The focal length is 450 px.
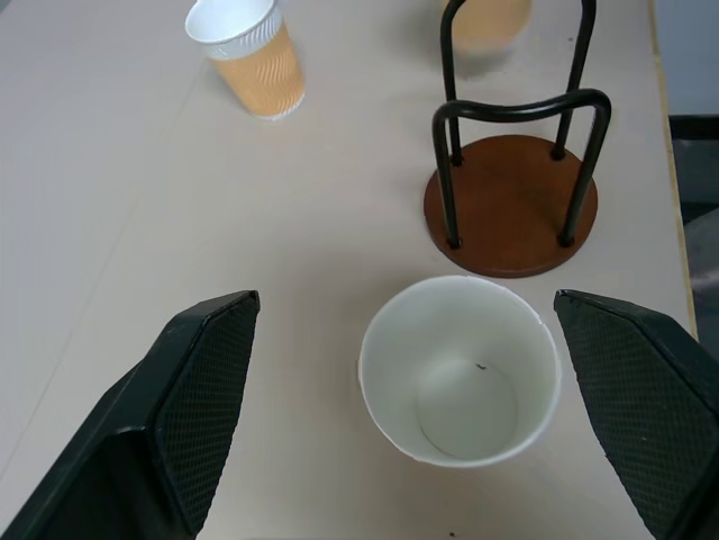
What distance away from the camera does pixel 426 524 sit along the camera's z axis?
0.694ft

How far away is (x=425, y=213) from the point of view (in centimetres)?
29.0

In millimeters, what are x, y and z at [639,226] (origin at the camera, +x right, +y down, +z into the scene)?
(164, -26, 257)

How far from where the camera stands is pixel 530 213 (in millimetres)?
269

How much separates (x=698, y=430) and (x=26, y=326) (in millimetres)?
421

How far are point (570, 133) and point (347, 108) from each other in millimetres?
169

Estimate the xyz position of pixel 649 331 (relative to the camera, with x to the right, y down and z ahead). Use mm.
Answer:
(48, 10, 73)

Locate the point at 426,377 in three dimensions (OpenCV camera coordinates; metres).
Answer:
(0.037, 0.058, 0.244)

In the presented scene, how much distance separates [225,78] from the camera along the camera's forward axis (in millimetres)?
346

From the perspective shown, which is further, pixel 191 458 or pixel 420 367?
pixel 420 367

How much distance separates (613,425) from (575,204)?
16.5 cm

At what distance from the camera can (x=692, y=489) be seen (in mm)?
62

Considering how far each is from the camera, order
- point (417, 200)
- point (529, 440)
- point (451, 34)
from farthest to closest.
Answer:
1. point (417, 200)
2. point (451, 34)
3. point (529, 440)

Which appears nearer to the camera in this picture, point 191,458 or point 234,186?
point 191,458

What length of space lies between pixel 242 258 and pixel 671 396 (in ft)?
0.946

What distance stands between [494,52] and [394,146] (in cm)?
11.1

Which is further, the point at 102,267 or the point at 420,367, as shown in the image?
the point at 102,267

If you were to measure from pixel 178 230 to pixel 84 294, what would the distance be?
88mm

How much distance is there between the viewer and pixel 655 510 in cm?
6.8

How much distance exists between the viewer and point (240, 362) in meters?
0.091

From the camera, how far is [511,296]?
0.175m

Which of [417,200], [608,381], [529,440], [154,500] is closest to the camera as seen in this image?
[154,500]

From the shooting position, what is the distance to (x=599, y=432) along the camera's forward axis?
0.085m
